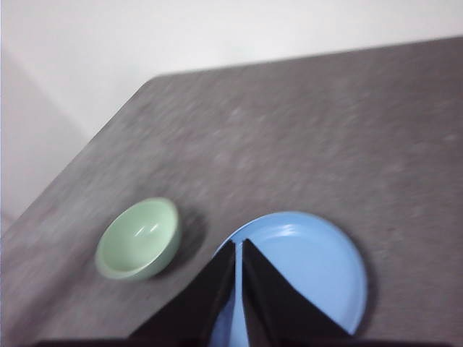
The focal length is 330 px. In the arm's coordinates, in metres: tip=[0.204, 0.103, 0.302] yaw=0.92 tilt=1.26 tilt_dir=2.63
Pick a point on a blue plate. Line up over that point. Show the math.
Blue plate: at (304, 270)
Where the gripper would land: below the picture
Error right in the picture ≈ -0.028 m
Error up in the picture ≈ 0.157 m
Picture right, in the arm's axes = (cos(yaw), sin(yaw)) = (cos(0.92), sin(0.92)) = (0.606, 0.796)
Picture up, in the arm's axes = (-sin(yaw), cos(yaw)) = (-0.796, 0.606)
Move = error right · picture right + error up · picture up = -0.028 · (0.606, 0.796) + 0.157 · (-0.796, 0.606) = (-0.142, 0.073) m
Goal = tip + move = (0.204, 0.103) + (-0.142, 0.073) = (0.062, 0.176) m
Length of the move = √((-0.142)² + 0.073²) = 0.160 m
Lined up before the move (within 0.02 m)? 0.160 ≥ 0.02, so no
